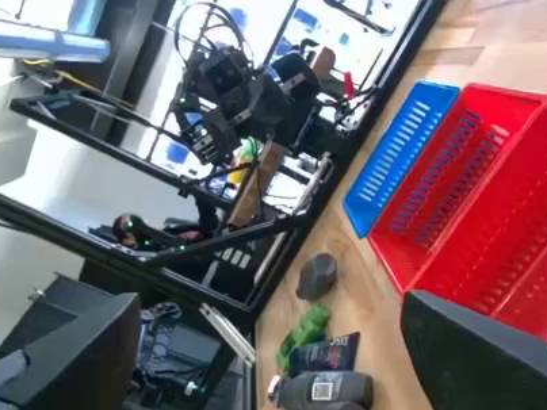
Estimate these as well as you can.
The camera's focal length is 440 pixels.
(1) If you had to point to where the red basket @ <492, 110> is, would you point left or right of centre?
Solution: Right.
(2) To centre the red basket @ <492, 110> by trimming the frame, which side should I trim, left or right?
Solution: Left.
